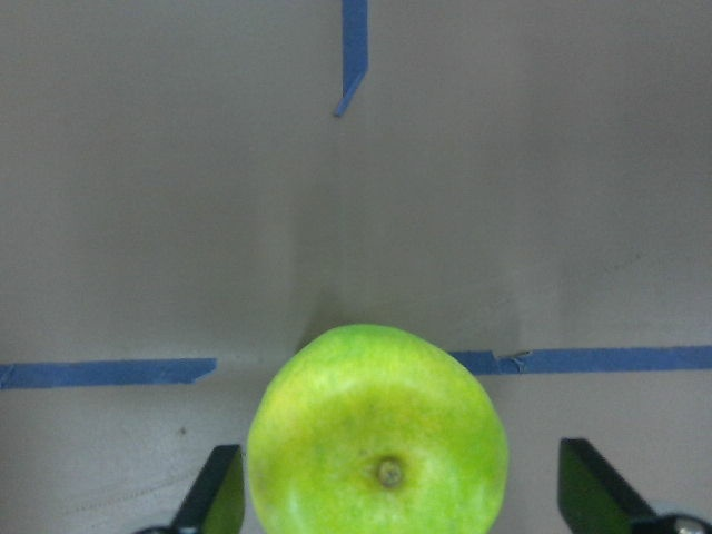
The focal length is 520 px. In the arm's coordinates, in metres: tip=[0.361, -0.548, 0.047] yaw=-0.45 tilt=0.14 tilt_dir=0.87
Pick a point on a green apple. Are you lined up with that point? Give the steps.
Green apple: at (378, 435)
Going straight down, the gripper lands at: (396, 453)
Offset right in the image: about -0.005 m
Offset up in the image: about 0.006 m
Image right, in the arm's axes = (cos(yaw), sin(yaw)) = (cos(-0.45), sin(-0.45)) = (0.900, -0.435)
Image up, in the arm's axes = (-sin(yaw), cos(yaw)) = (0.435, 0.900)
Move = offset right * image right + offset up * image up = -0.005 * (0.900, -0.435) + 0.006 * (0.435, 0.900) = (-0.002, 0.008) m
Target = tip + move = (0.361, -0.548) + (-0.002, 0.008) = (0.359, -0.540) m
Distance to move = sqrt((-0.002)^2 + 0.008^2) = 0.008 m
Lined up (within 0.02 m)? 0.008 < 0.02, so yes
